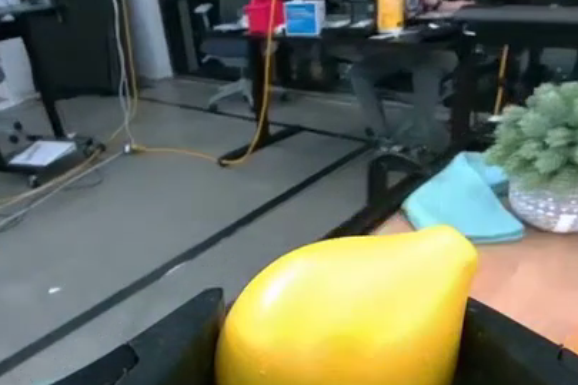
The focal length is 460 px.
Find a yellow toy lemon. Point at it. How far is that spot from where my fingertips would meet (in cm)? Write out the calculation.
Where the fingertips would meet: pixel (329, 312), depth: about 11.0 cm
Yellow toy lemon: pixel (341, 334), depth: about 7.0 cm
Forward = object depth - fingertip depth = 7.0 - 11.0 = -4.0 cm
Right of the fingertips: about -0.2 cm
Down from the fingertips: about -0.3 cm
Total distance = sqrt(forward^2 + right^2 + down^2) = sqrt((-4.0)^2 + (-0.2)^2 + (-0.3)^2) = 4.0 cm
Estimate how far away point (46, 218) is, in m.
2.44
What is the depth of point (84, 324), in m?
1.68
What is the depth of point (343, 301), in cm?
7.1
